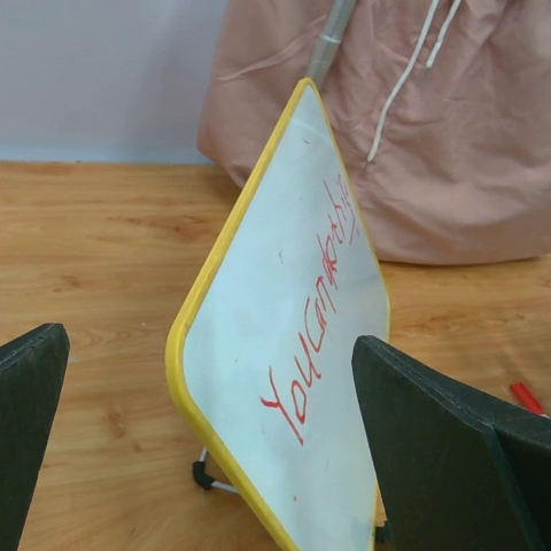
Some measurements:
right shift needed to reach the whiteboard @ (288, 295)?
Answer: Yes.
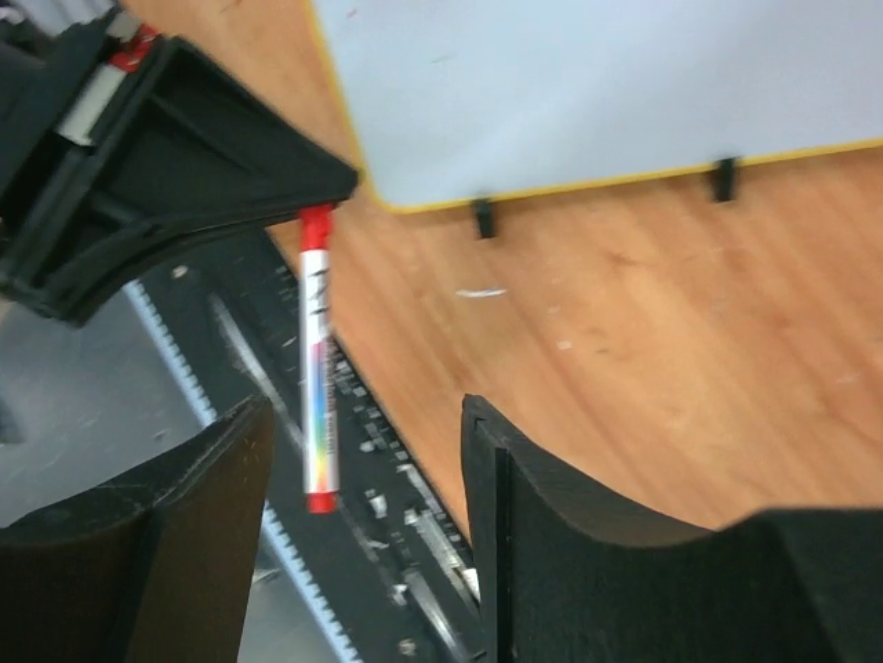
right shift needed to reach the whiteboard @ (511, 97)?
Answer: Yes.
